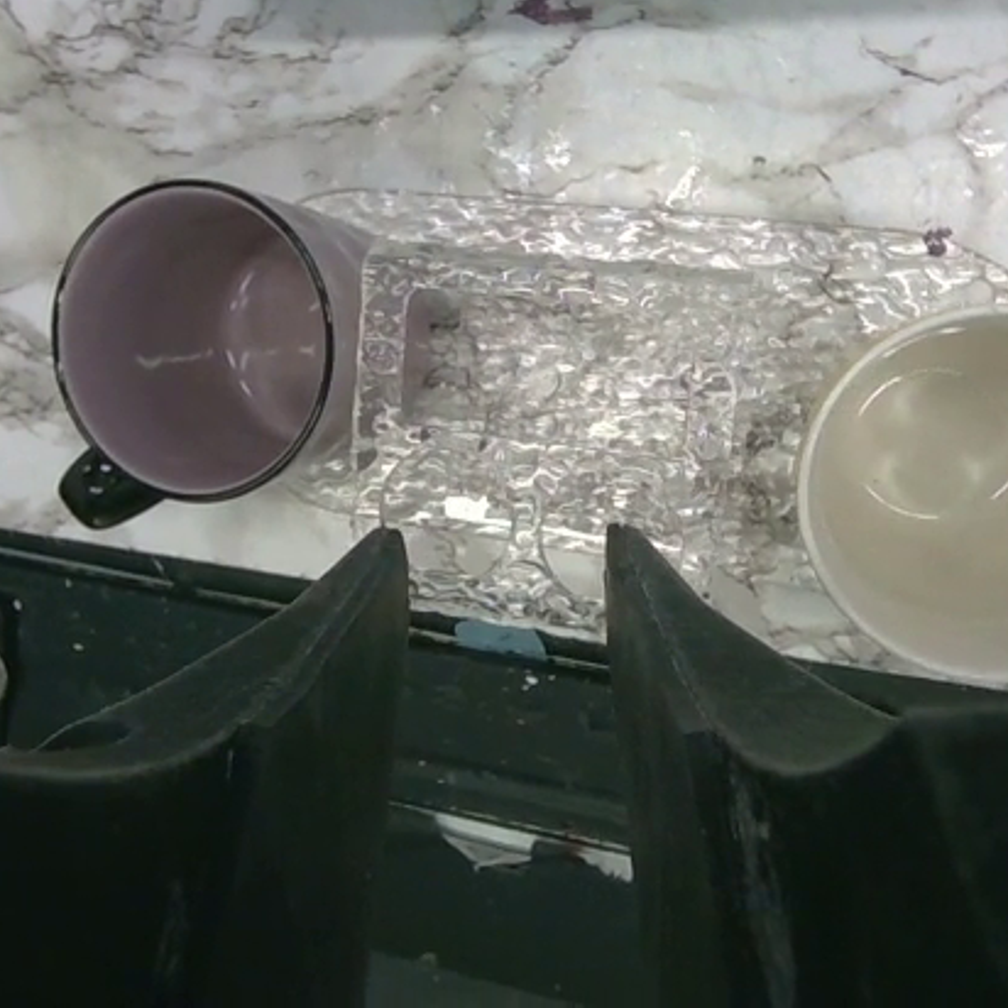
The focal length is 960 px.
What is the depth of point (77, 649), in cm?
39.4
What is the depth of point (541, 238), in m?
0.327
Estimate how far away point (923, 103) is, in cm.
29.4
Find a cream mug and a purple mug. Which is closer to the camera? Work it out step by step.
Cream mug: at (1001, 480), depth ~ 29.3 cm
Purple mug: at (206, 311), depth ~ 32.9 cm
Comparison: 29.3 < 32.9
Closer to the camera: cream mug
